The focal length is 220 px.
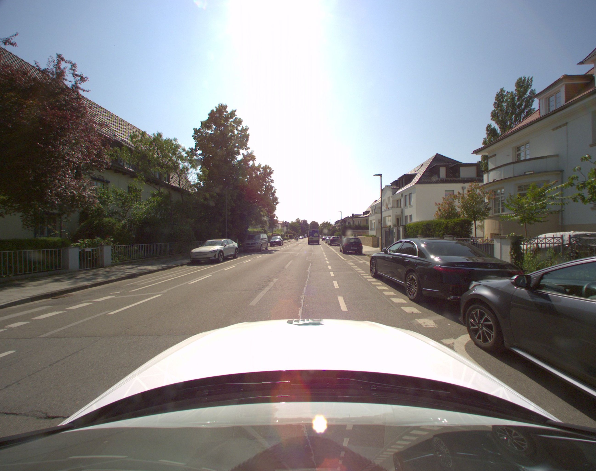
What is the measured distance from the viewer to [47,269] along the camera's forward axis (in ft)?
31.3

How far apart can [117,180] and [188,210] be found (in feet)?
21.2

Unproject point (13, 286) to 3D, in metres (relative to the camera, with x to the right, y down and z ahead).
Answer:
(-8.87, 1.56, 7.13)

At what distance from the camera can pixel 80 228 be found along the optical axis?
1368cm

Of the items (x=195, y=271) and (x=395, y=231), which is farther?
(x=395, y=231)

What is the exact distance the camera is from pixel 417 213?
1129 inches

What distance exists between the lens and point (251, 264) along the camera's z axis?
40.0 ft

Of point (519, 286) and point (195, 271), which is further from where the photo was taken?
point (195, 271)

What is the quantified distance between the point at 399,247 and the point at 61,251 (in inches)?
549

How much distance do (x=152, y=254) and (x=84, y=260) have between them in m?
3.43

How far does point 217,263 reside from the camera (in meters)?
13.1

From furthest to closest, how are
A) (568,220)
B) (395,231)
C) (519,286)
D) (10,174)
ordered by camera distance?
(395,231)
(568,220)
(10,174)
(519,286)

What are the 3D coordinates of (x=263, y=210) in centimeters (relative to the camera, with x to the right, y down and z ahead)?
(-494, -357, 3227)

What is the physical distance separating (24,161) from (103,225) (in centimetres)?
801

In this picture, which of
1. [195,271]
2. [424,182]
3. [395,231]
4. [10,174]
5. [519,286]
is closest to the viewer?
[519,286]

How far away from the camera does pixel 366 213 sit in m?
69.3

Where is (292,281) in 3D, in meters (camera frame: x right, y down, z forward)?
(-0.18, 1.51, 7.49)

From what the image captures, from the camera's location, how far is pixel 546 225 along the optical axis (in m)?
12.9

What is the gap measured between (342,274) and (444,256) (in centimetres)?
440

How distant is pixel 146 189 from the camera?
74.0 feet

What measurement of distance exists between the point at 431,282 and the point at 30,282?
12.3 m

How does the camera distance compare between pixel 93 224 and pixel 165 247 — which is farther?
pixel 165 247

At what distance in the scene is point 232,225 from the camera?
2715 centimetres
